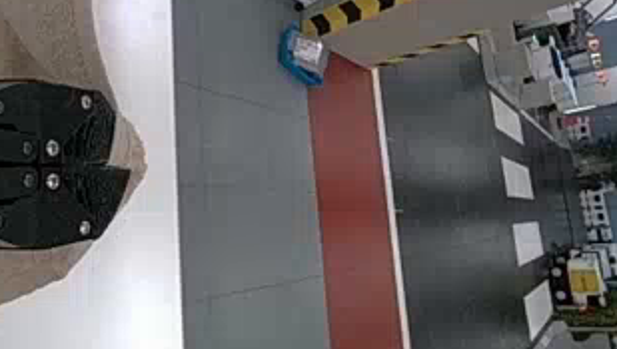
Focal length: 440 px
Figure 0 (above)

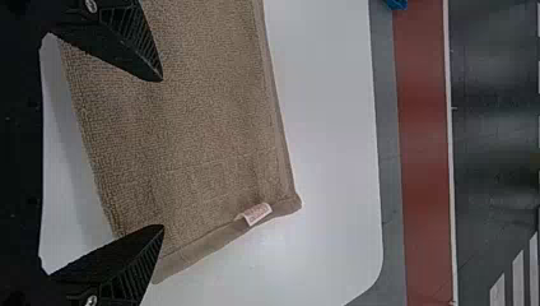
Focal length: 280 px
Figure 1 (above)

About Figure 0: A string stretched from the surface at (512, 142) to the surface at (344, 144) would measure 17.0 feet.
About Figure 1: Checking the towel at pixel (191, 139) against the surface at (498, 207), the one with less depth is the towel at pixel (191, 139).
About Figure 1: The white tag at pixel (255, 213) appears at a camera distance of 0.8 feet.
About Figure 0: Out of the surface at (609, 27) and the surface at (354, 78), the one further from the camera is the surface at (609, 27).
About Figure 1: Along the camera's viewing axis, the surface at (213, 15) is 0.8 feet out.
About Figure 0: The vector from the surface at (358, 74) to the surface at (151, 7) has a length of 8.1 feet.
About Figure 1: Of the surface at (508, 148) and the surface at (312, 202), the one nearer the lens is the surface at (312, 202).
